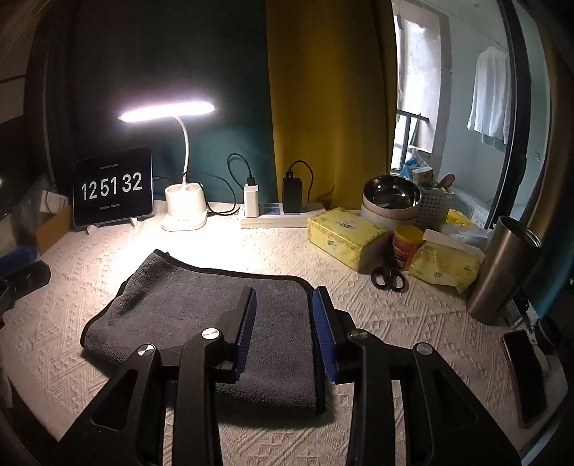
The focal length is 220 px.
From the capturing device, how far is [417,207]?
0.351 m

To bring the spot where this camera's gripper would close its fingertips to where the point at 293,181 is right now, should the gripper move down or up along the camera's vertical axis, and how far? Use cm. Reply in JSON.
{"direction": "up", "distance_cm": 14.2}

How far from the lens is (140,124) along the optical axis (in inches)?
16.44

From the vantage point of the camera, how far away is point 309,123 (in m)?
0.420

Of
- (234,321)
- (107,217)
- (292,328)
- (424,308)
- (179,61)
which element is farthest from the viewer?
(107,217)

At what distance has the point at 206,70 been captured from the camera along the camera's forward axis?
34.3cm

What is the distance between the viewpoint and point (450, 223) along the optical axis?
0.351 meters

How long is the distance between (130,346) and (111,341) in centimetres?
3.0

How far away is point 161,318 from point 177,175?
1.252ft

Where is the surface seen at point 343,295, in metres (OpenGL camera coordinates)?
(0.084, -0.088, -0.300)

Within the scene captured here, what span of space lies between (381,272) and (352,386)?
0.662ft

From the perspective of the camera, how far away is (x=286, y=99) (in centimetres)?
39.9

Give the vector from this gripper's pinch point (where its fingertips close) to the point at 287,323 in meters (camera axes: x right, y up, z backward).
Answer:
(0.002, -0.069, -0.116)

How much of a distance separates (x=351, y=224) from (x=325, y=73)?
30.1 cm

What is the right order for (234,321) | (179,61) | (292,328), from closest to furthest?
(234,321) < (292,328) < (179,61)

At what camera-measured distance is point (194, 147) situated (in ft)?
1.454

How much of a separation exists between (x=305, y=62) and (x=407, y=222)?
37.2 centimetres

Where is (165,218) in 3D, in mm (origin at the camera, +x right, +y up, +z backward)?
(-275, 35, -457)

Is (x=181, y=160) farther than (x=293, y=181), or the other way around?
(x=181, y=160)

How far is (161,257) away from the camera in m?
0.289

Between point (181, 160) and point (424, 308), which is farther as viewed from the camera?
point (181, 160)

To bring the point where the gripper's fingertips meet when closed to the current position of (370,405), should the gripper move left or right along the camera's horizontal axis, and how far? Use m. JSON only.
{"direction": "right", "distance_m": 0.022}

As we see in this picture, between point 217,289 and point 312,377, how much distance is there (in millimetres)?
174

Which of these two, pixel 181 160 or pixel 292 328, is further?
pixel 181 160

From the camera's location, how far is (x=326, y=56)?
1.047ft

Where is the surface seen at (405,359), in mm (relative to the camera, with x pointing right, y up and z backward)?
(45, -47, -64)

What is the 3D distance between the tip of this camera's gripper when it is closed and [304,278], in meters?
0.205
